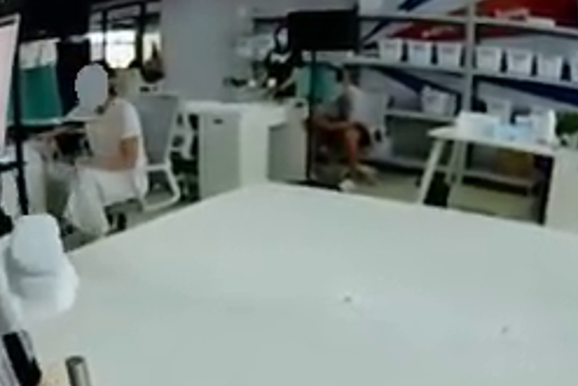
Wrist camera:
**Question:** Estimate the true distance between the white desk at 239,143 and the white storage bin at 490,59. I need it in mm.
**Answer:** 3050

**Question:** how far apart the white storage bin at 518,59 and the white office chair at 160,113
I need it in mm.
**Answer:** 3871

